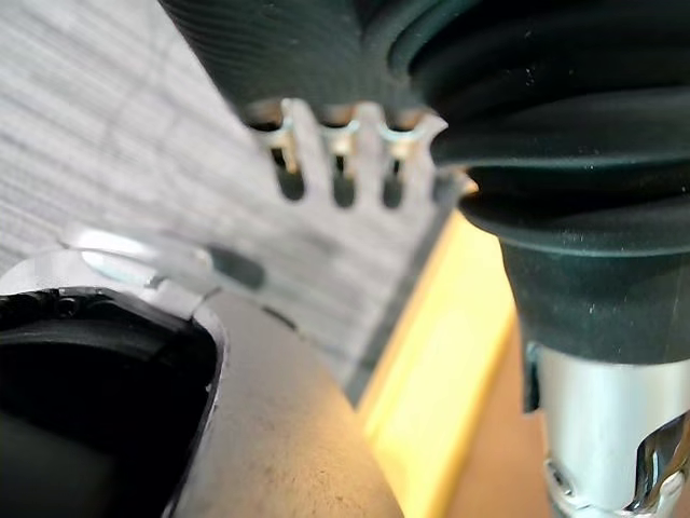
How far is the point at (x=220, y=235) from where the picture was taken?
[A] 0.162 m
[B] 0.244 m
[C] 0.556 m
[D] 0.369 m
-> [C]
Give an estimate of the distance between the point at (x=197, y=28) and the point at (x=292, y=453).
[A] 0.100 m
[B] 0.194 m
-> [A]
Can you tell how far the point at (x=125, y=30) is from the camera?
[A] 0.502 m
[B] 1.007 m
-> [A]
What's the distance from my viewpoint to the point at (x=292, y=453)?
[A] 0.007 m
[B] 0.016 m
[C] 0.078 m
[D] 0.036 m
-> [C]
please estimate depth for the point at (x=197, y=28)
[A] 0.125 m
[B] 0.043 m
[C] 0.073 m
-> [C]
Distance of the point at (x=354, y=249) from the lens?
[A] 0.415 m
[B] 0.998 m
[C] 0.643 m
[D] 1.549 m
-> [C]
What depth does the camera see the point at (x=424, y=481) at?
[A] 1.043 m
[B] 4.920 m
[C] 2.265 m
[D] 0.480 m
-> [D]
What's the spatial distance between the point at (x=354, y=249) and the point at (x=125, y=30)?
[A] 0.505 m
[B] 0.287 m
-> [A]
